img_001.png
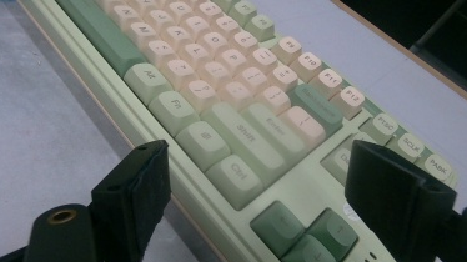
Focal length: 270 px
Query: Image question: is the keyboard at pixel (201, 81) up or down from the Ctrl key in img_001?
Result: up
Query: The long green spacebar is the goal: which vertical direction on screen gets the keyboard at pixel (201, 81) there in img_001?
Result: up
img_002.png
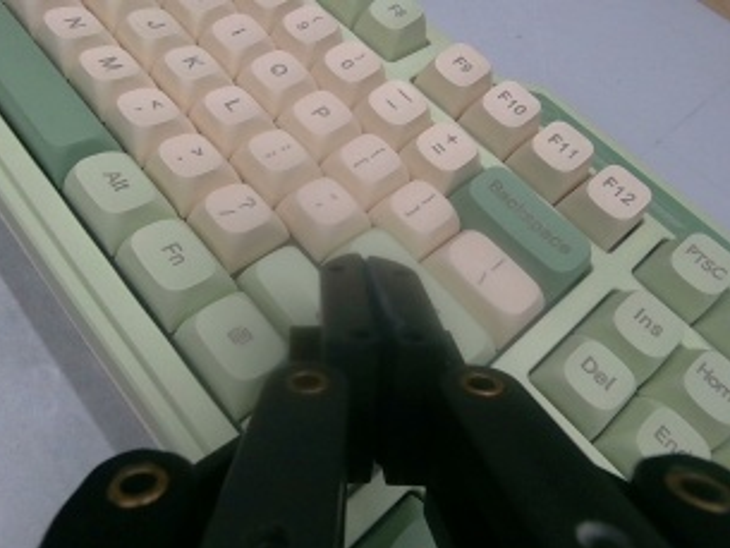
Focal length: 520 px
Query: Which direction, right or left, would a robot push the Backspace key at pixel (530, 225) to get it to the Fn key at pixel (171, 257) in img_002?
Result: left
